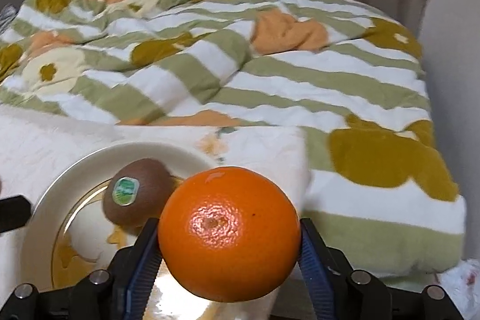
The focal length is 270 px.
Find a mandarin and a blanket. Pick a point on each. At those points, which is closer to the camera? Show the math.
Mandarin: pixel (228, 225), depth ≈ 9.2 cm
Blanket: pixel (186, 48), depth ≈ 61.1 cm
Compare the depths: 9.2 < 61.1
Answer: mandarin
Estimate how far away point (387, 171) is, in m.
0.33
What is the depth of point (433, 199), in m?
0.29
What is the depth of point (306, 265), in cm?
9.4
